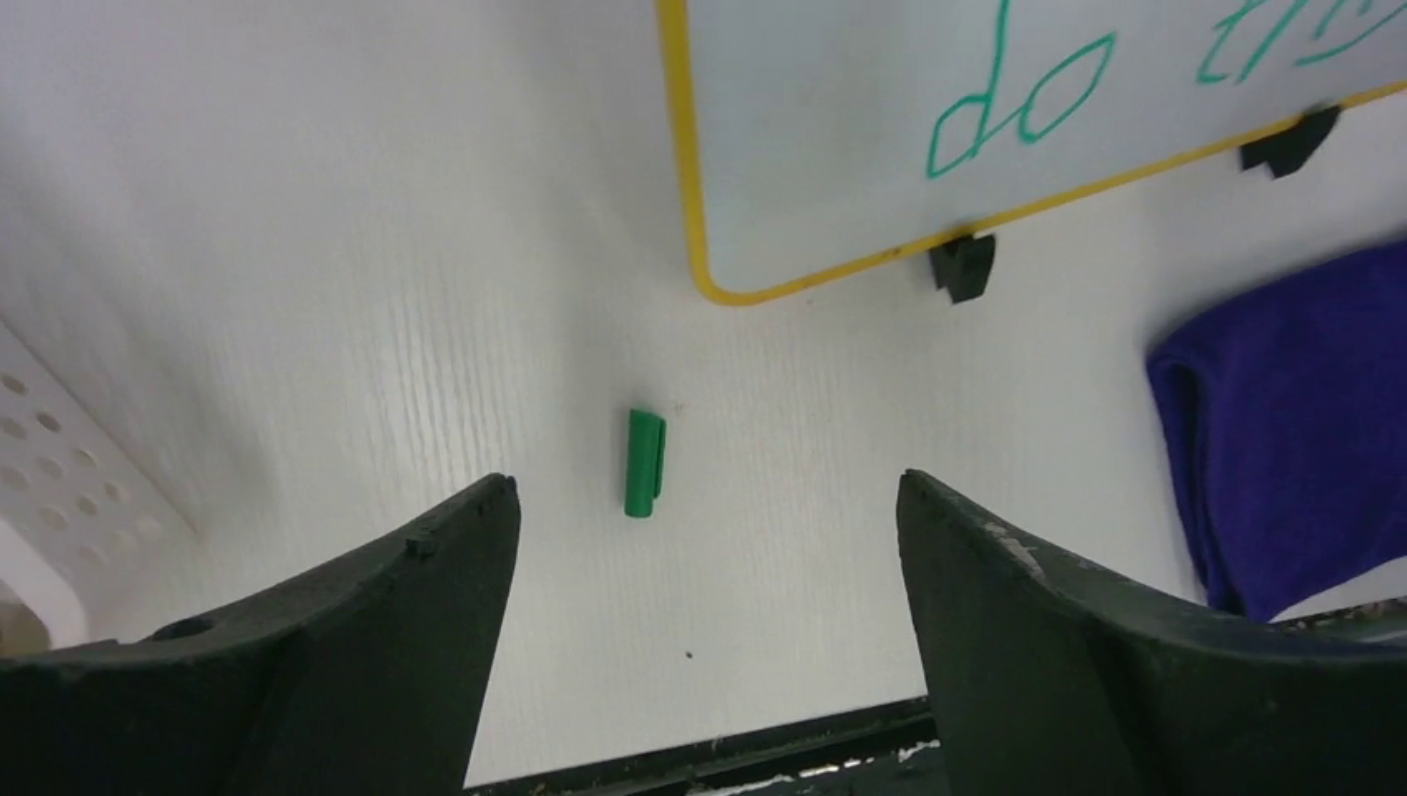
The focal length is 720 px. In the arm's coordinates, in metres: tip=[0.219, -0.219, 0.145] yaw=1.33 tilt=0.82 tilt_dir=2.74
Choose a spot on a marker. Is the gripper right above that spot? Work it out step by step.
Marker: at (647, 423)
Going straight down, the gripper lands at: (653, 424)
Offset right in the picture ≈ -0.002 m
Offset up in the picture ≈ 0.000 m
Picture right, in the arm's axes = (cos(yaw), sin(yaw)) = (cos(1.33), sin(1.33)) = (0.238, 0.971)
Picture up, in the arm's axes = (-sin(yaw), cos(yaw)) = (-0.971, 0.238)
Move = offset right × picture right + offset up × picture up = -0.002 × (0.238, 0.971) + 0.000 × (-0.971, 0.238) = (0.000, -0.002) m
New position = tip + move = (0.219, -0.219) + (0.000, -0.002) = (0.219, -0.221) m
Length of the move = √(0.000² + (-0.002)²) = 0.002 m
Lined up (within 0.02 m)? 0.002 < 0.02, so yes
